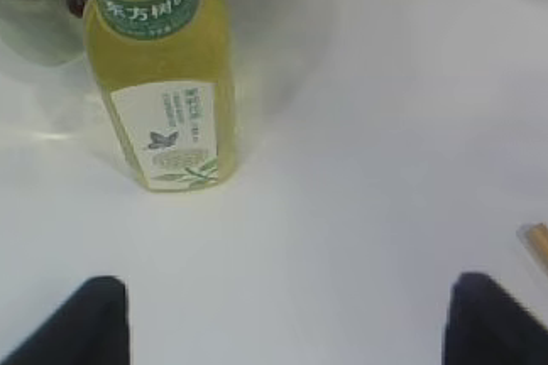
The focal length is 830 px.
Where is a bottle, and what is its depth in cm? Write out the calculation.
Pixel: (158, 31)
Edge pixels: (85, 34), (227, 19)
Size in the image = sqrt((227 - 85)**2 + (34 - 19)**2) = 143 px
Real size ~ 5.9 cm
Distance from the camera = focal length * real size / size in the image = 830 * 5.9 / 143 = 34.2 cm
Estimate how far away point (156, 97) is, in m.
0.353
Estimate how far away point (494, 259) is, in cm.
44.1
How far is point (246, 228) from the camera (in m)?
0.449
